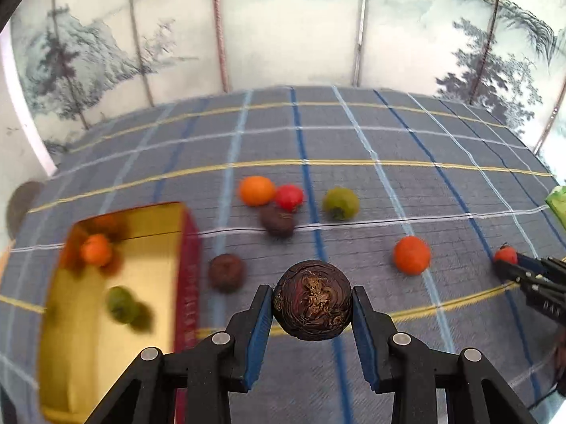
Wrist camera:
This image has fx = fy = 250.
A straight line from the green fruit at <122, 304> to the red fruit at <289, 196> would be 20.2 cm long.
The z-distance from the camera to the green fruit at <122, 304> is 16.3 cm.
Between the gold-lined tin box at <157, 221> and the dark brown round fruit at <312, 299>, the distance is 21.2 cm.
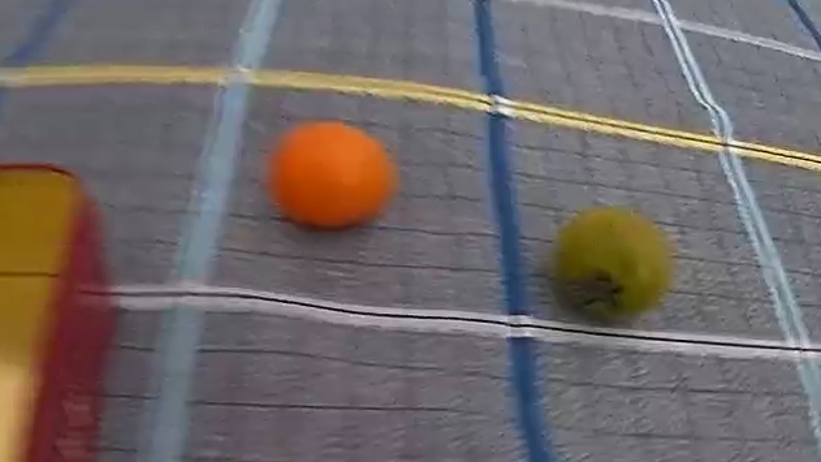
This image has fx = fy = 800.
A straight line from the loose orange fruit at <335, 172> to the green fruit at <613, 260> would be 9.0 cm long.
The z-distance from the camera to the loose orange fruit at <335, 172> is 24.6 cm.
